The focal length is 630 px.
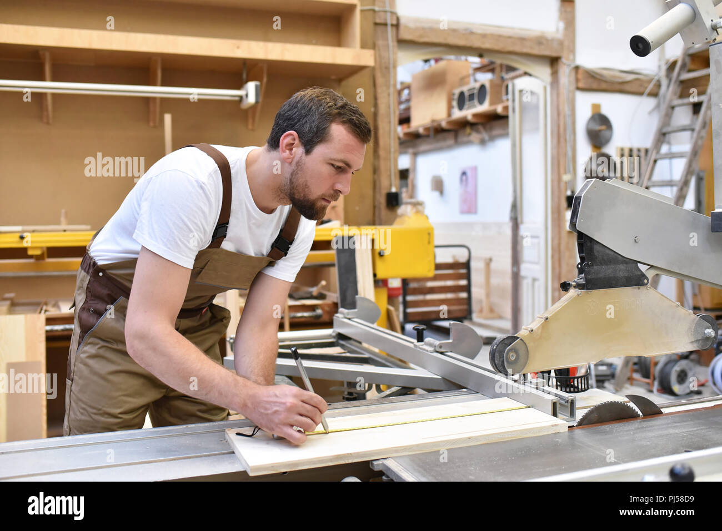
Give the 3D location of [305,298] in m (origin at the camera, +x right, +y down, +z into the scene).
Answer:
(-0.32, 0.19, 3.63)

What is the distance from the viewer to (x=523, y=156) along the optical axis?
5895 millimetres

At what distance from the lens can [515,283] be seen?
5551 millimetres

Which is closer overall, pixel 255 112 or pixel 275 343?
pixel 275 343

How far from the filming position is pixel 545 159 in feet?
17.1

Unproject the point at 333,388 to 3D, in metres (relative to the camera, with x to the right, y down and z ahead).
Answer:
(-0.10, 0.45, 2.28)

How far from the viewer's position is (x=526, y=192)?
593cm

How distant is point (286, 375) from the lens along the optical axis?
216 cm

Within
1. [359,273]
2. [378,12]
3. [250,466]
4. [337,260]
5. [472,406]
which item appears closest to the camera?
[250,466]

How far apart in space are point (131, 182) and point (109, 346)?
241 centimetres

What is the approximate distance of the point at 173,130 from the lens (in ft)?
12.7

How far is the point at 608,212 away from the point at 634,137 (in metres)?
4.51

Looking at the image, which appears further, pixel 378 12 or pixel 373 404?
pixel 378 12

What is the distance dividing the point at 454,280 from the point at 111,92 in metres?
3.52

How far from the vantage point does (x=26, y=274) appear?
327cm

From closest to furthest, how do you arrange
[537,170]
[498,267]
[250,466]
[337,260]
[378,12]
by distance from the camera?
[250,466], [337,260], [378,12], [537,170], [498,267]

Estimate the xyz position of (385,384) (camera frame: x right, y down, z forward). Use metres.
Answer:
(0.07, 0.35, 1.86)

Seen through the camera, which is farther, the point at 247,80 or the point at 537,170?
the point at 537,170

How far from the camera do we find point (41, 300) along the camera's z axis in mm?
3590

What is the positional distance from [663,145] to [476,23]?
7.07 ft

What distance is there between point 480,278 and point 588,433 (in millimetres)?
6194

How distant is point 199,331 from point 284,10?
276 centimetres

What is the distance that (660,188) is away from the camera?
5.59m
